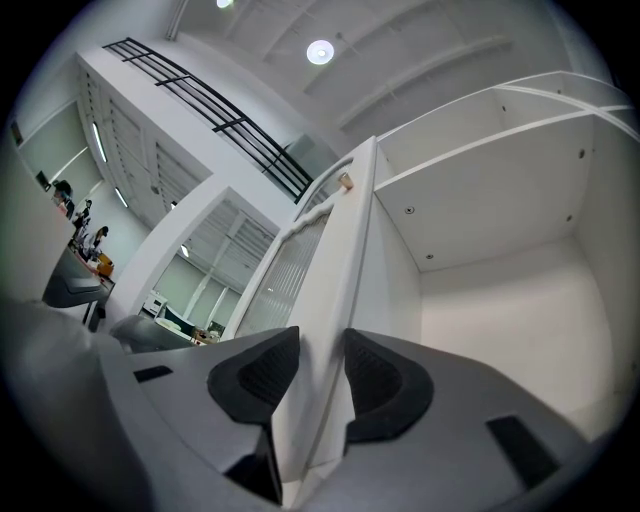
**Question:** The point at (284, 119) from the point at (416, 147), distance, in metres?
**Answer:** 3.75 m.

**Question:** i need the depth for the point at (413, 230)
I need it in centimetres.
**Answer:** 25 cm.

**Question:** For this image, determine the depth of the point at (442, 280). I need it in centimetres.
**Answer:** 29 cm.

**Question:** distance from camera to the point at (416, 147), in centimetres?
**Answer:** 36 cm.

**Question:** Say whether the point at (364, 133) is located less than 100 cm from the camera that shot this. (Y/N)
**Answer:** N.

